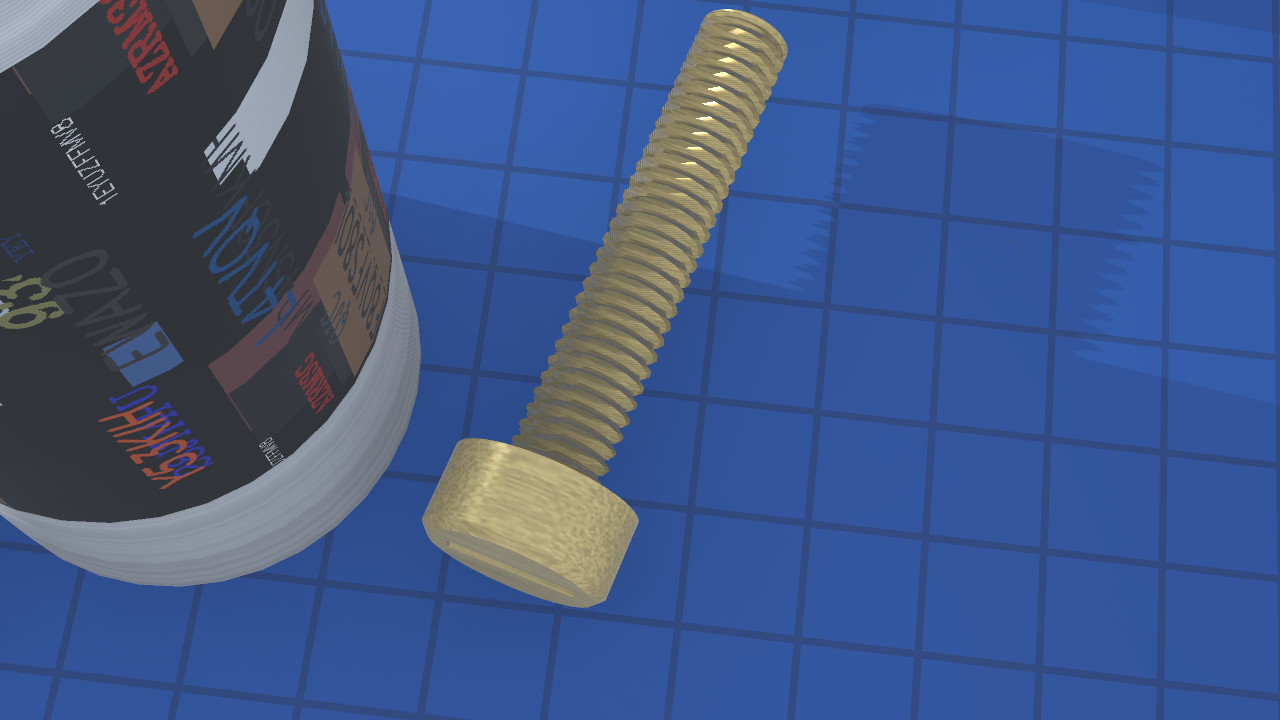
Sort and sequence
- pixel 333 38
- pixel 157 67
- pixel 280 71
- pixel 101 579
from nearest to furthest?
pixel 157 67 → pixel 280 71 → pixel 333 38 → pixel 101 579

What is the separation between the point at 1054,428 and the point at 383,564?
0.11 meters

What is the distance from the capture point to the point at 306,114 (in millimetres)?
188

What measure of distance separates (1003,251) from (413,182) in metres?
0.10

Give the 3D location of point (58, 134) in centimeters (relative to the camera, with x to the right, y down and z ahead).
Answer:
(-4.9, -1.9, 14.6)

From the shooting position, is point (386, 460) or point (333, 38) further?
point (386, 460)

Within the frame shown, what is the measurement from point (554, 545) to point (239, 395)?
55mm

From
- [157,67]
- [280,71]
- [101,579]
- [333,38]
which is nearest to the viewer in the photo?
[157,67]

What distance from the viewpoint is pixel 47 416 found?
7.65 inches

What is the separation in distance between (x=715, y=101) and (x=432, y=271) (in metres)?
0.06

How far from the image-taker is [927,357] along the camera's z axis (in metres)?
0.29

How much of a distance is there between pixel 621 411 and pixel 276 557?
6.0 cm

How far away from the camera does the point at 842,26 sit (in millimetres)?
310

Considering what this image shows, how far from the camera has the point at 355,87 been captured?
0.30 metres

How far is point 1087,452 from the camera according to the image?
0.28m

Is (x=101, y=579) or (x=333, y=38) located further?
(x=101, y=579)

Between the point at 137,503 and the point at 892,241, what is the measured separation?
0.14 m

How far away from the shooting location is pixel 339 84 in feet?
0.67

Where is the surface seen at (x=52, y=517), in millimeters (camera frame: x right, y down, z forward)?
(-80, 22, 235)

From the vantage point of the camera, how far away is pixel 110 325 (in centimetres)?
17.9

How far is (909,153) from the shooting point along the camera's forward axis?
0.30 meters

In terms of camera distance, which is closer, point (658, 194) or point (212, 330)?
point (212, 330)

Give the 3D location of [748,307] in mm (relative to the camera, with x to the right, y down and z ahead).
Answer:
(18, -9, 291)
